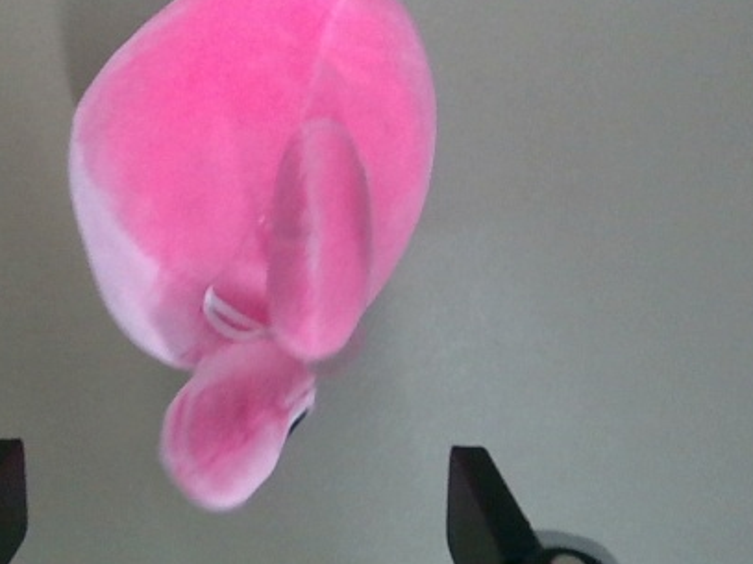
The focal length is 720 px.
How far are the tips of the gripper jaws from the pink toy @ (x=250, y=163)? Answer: About 0.092 metres straight-line.
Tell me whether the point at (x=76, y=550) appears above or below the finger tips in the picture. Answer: The point at (x=76, y=550) appears below the finger tips in the picture.
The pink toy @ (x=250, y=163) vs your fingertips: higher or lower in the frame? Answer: In the frame, the pink toy @ (x=250, y=163) appears higher than the fingertips.
